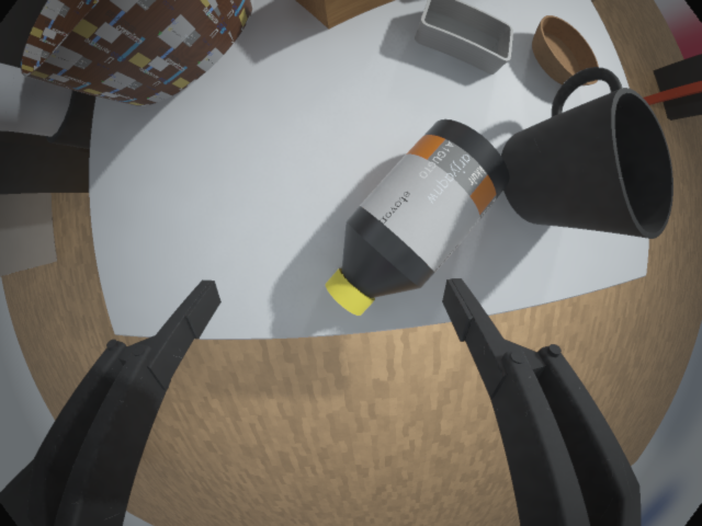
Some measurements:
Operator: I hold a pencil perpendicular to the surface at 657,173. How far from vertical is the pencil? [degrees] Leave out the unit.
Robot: 90
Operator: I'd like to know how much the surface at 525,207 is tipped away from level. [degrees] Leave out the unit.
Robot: 90
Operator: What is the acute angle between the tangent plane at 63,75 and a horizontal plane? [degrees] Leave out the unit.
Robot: 89
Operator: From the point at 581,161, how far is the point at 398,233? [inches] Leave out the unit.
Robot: 4.2
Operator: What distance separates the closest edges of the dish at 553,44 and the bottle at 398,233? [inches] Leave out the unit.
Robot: 5.8
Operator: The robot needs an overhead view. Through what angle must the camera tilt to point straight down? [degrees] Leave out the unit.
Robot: 10
